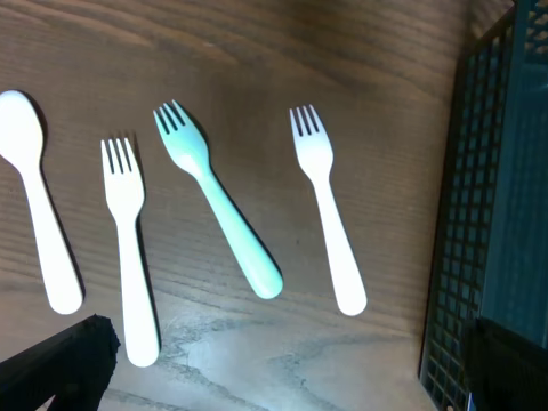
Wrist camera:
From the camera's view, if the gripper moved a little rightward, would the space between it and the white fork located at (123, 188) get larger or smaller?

larger

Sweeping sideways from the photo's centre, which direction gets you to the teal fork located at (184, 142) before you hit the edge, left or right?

left

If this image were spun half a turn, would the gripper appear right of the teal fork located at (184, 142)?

no

